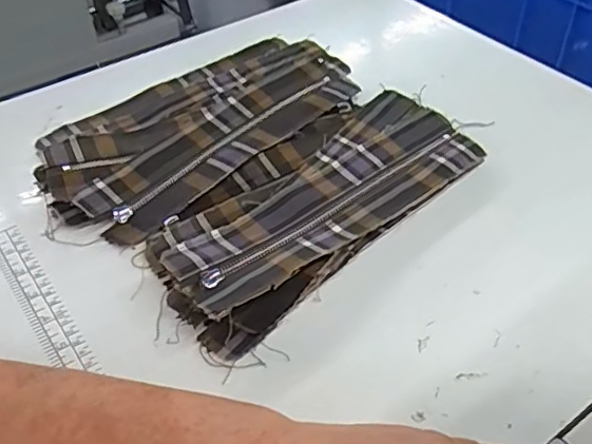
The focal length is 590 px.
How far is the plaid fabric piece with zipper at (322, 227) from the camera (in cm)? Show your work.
Opposite edges: (177, 315), (430, 108)
True size ≈ 23.6 cm
Size in pixels = √((430 - 177)² + (315 - 108)²) = 327 px
Depth = focal length × true size / size in pixels = 590 × 23.6 / 327 = 42.6 cm
